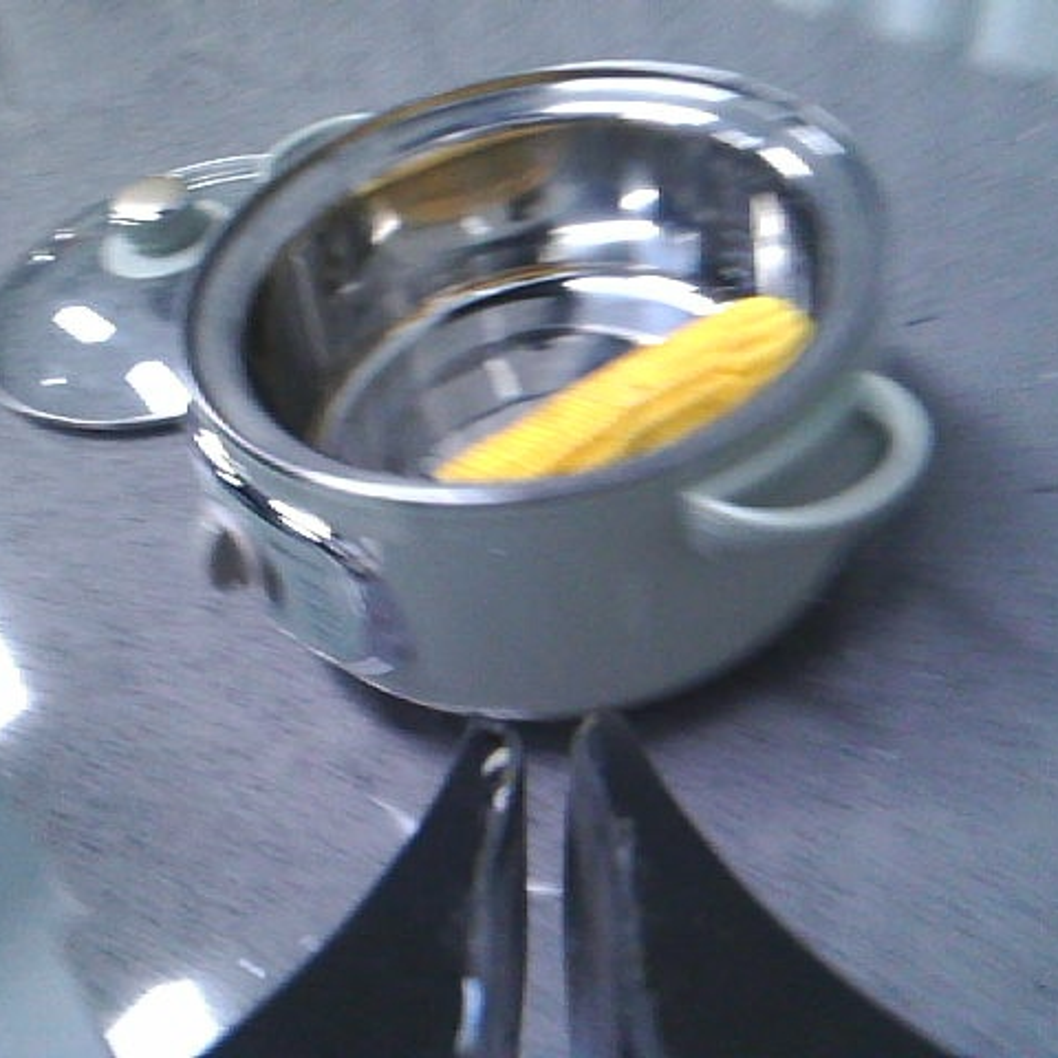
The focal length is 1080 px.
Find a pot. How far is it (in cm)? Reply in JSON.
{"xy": [461, 247], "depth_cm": 45.3}
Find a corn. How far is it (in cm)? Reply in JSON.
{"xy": [662, 391], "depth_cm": 36.4}
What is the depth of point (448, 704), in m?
0.367
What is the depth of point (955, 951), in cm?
32.2
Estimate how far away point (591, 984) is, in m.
0.105
